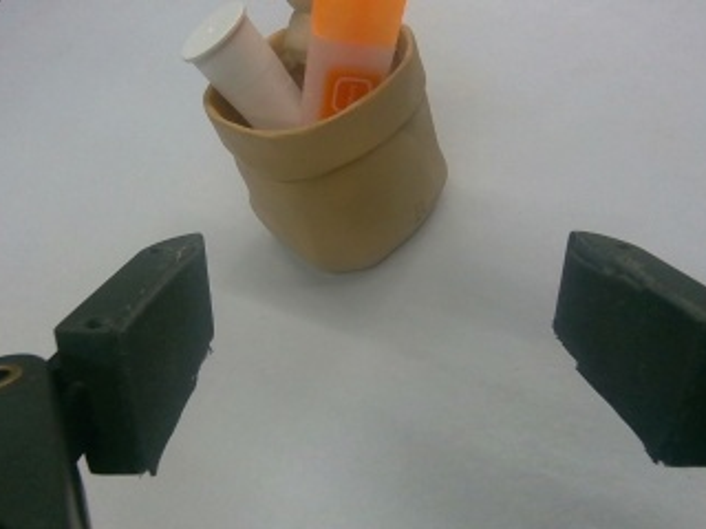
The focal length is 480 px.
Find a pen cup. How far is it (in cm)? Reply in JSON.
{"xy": [345, 175], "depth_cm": 16.1}
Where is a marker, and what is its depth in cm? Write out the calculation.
Position in the image: (226, 49)
Edge pixels: (224, 96), (272, 53)
Apparent size = √((272 − 224)² + (96 − 53)²) = 64 px
True size ≈ 2.2 cm
Depth = focal length × true size ÷ apparent size = 480 × 2.2 ÷ 64 = 16.5 cm
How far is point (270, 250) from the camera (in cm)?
22.4
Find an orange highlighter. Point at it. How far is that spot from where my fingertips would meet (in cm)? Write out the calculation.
Where the fingertips would meet: pixel (388, 292), depth ≈ 11.2 cm
Orange highlighter: pixel (356, 25), depth ≈ 13.9 cm
Forward = object depth − fingertip depth = 13.9 − 11.2 = 2.7 cm
Right of the fingertips ≈ -0.7 cm
Down from the fingertips ≈ -7.6 cm
Straight-line distance = √(forward² + right² + down²) = √(2.7² + (-0.7)² + (-7.6)²) = 8.1 cm
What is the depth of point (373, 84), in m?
0.152
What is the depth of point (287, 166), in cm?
15.5
